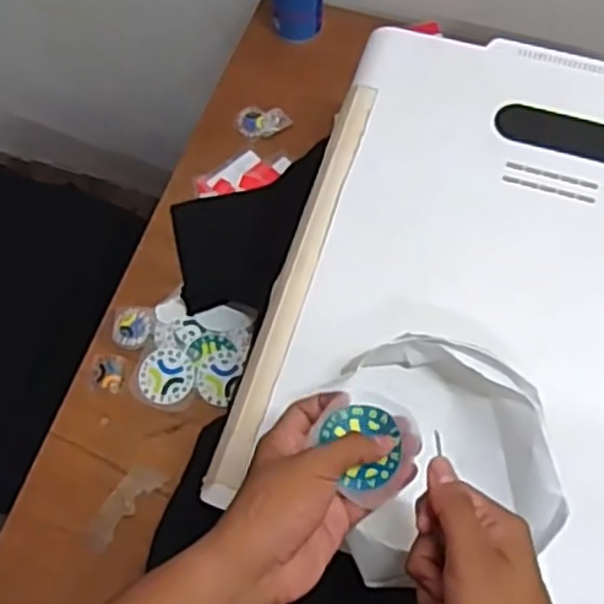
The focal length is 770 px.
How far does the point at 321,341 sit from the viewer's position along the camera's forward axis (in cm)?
66.3

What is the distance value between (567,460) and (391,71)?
399mm

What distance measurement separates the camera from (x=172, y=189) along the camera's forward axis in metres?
0.926

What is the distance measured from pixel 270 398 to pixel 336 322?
0.290ft

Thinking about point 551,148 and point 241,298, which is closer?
point 551,148

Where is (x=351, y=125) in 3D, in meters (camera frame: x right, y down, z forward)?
(0.046, -0.170, 0.743)

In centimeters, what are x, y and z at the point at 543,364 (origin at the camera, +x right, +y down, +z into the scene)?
(20.4, 5.3, 66.9)

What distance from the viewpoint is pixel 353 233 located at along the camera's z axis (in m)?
0.694

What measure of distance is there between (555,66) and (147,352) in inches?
19.85

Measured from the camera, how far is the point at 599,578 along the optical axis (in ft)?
2.000

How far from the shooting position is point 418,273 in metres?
0.689

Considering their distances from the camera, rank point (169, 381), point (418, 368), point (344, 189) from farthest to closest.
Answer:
point (169, 381), point (344, 189), point (418, 368)

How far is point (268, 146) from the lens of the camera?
0.942 m

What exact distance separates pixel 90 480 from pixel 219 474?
0.187m

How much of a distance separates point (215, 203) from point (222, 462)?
1.192ft

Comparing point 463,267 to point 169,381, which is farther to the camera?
point 169,381

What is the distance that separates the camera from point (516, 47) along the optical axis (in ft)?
2.575

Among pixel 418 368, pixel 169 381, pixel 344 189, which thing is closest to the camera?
pixel 418 368

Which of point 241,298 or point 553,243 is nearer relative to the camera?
point 553,243

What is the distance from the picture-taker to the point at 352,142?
2.399ft

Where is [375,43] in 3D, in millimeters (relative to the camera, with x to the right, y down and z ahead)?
(74, -265, 792)

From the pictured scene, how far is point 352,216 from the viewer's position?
0.700m

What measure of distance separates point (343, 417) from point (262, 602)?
136 mm
